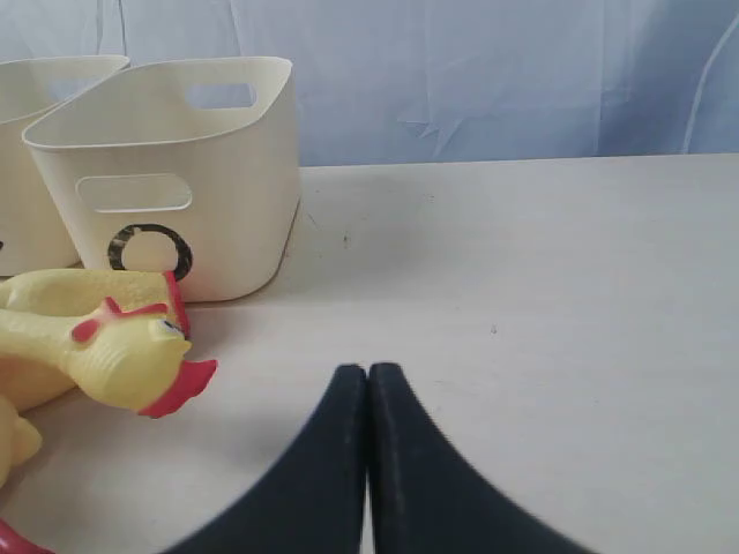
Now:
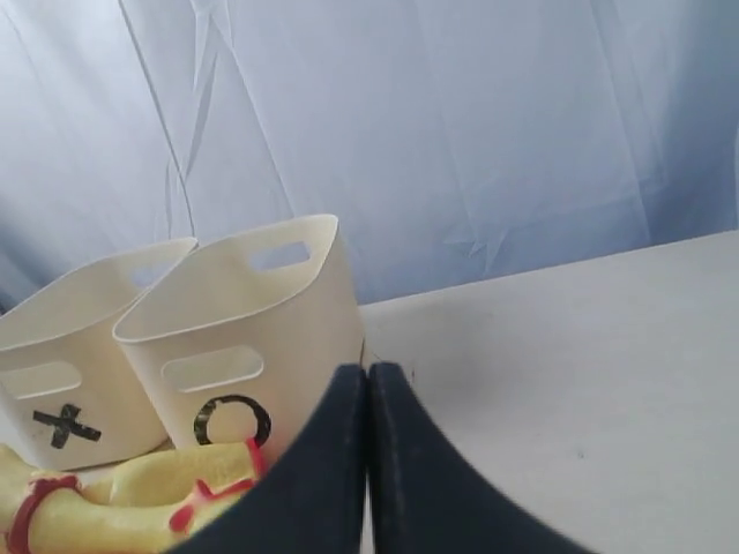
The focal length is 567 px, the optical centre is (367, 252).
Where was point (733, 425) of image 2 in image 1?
[637, 327]
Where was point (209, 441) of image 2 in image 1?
[123, 267]
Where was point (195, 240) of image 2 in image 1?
[127, 60]
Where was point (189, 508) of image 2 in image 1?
[95, 322]
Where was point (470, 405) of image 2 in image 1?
[396, 276]
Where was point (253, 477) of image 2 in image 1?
[169, 305]
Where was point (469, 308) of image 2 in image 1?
[411, 186]
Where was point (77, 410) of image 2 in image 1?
out of view
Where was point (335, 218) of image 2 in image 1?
[289, 63]
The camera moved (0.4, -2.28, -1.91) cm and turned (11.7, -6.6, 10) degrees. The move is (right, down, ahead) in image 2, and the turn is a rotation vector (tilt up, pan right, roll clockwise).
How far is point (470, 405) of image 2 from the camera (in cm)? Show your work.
Same point in image 1: (396, 276)
Lens distortion: small
With the camera's turn undone = (396, 276) rotated by (-11.7, 6.6, -10) degrees = (478, 384)
Disparity in y = 384 - 405 = -21 px
Pixels from centre = 384 - 252 = 132 px
Depth = (focal length · move down - pixels from centre · move ahead) / disparity = (567 · (-2.28) - 132 · (-1.91)) / (-21) = (-1292.76 - (-252.12)) / (-21) = -1040.64 / (-21) = 49.6 cm
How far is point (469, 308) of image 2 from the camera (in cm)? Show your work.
Same point in image 1: (411, 186)
Lens distortion: small
With the camera's turn undone = (411, 186) rotated by (-11.7, 6.6, -10) degrees = (475, 289)
Disparity in y = 289 - 308 = -19 px
Pixels from centre = 289 - 252 = 37 px
Depth = (focal length · move down - pixels from centre · move ahead) / disparity = (567 · (-2.28) - 37 · (-1.91)) / (-19) = (-1292.76 - (-70.67)) / (-19) = -1222.09 / (-19) = 64.3 cm
